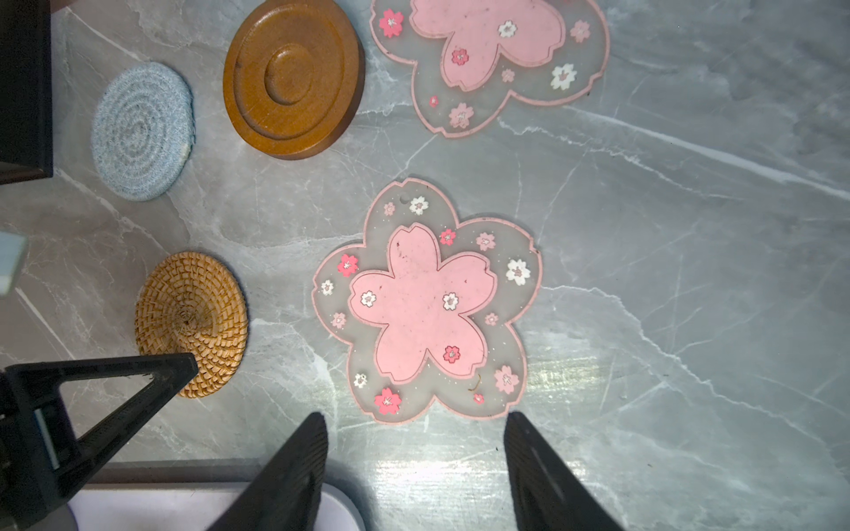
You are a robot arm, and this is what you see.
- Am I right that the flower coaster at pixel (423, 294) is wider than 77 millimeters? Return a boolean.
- true
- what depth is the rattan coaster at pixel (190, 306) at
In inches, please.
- Roughly 9.4 inches.
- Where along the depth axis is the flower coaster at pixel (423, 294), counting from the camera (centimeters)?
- About 20.1 centimeters from the camera.
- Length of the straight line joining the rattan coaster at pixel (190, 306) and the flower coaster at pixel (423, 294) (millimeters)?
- Looks like 190 millimeters.
